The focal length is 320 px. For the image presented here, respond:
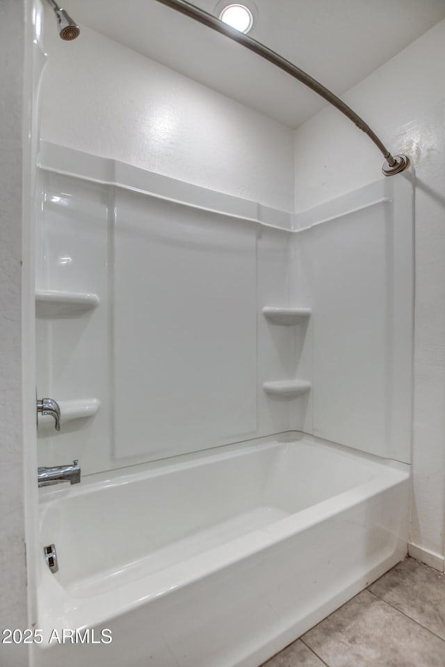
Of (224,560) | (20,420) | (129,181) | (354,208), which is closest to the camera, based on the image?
(20,420)

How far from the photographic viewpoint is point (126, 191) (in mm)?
1444

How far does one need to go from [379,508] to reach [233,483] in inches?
27.4

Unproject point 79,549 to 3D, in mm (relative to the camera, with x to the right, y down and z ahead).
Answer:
(-555, 841, 1244)

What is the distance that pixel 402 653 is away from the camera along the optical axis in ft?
3.33

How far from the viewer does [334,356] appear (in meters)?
1.82

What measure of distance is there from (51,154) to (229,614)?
172 centimetres

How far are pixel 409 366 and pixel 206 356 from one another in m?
0.98

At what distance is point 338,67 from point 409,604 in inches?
95.6

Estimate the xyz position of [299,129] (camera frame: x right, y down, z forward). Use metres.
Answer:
(0.50, -1.33, 2.10)

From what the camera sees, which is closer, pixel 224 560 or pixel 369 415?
pixel 224 560

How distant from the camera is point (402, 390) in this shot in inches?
59.8

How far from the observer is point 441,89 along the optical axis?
1416 mm

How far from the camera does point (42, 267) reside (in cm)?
128

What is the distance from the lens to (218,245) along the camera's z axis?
1720 millimetres

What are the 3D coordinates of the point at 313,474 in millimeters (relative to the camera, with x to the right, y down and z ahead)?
(501, 778, 1771)

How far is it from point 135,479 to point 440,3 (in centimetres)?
238

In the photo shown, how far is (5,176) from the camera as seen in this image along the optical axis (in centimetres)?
61

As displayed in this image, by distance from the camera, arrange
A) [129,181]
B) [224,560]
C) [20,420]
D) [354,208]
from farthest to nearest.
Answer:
[354,208] → [129,181] → [224,560] → [20,420]

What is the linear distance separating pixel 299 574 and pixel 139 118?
1989 mm

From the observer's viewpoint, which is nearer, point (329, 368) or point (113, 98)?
point (113, 98)

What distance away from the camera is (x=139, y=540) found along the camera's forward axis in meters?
1.38

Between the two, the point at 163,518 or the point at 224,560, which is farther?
the point at 163,518
